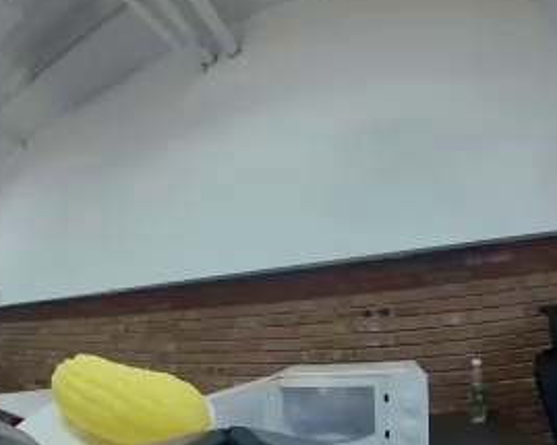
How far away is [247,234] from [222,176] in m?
0.358

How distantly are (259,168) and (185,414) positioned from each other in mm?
1416

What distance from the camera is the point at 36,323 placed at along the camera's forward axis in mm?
2042

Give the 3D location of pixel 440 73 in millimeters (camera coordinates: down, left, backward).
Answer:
(-713, -762, -1394)

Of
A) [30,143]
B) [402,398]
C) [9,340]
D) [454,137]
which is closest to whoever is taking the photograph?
[402,398]

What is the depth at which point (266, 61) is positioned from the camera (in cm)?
175.8

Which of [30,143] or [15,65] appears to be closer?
[15,65]

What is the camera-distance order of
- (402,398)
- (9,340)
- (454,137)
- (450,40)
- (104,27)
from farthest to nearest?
1. (9,340)
2. (104,27)
3. (450,40)
4. (454,137)
5. (402,398)

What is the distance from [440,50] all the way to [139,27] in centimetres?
185.3

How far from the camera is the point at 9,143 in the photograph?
8.782 feet

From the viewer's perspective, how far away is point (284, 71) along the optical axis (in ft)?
5.536

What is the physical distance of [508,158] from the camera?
1.184 m

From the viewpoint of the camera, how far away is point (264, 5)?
1903 mm

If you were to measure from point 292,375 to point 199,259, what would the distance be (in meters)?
0.824

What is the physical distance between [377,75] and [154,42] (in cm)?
156.6

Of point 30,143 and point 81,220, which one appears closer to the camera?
point 81,220

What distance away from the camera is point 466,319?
1162 millimetres

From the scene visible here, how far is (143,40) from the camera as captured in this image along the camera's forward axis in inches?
79.52

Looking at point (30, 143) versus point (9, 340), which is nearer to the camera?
point (9, 340)

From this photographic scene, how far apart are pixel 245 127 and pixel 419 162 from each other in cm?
87.1

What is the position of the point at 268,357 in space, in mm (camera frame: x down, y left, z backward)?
(631, 39, -1382)

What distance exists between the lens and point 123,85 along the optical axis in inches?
87.14

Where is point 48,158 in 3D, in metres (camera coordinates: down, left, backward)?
(-0.644, 1.998, -2.354)
